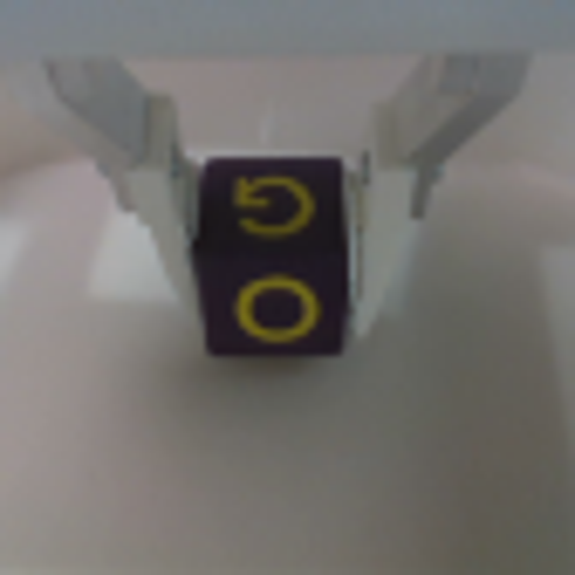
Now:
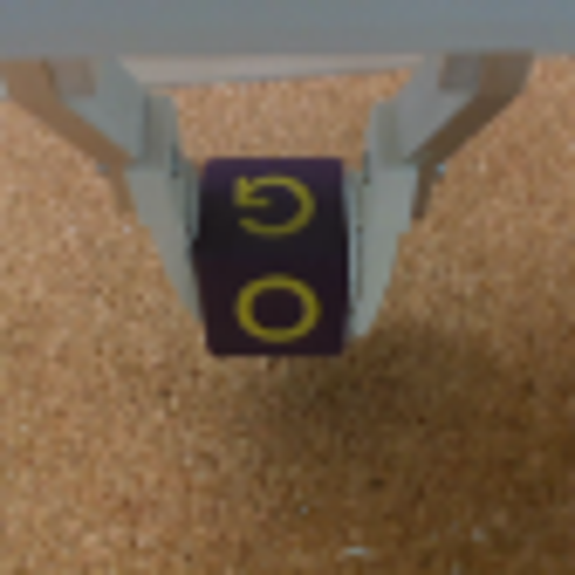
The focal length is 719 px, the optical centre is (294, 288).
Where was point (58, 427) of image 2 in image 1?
out of view
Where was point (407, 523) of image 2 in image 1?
out of view
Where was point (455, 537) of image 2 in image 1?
out of view
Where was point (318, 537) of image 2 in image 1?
out of view
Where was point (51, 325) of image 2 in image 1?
out of view
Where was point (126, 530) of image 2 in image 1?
out of view
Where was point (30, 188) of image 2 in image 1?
out of view
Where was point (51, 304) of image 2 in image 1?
out of view
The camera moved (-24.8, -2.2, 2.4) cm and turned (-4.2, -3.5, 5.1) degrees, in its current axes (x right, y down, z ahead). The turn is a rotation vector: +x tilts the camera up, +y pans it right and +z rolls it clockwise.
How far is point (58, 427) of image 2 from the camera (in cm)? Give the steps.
Match in image 1: out of view, so can't triangulate
Estimated depth ~ 22.3 cm
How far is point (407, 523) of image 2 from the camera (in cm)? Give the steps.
Match in image 1: out of view, so can't triangulate
Estimated depth ~ 19.1 cm
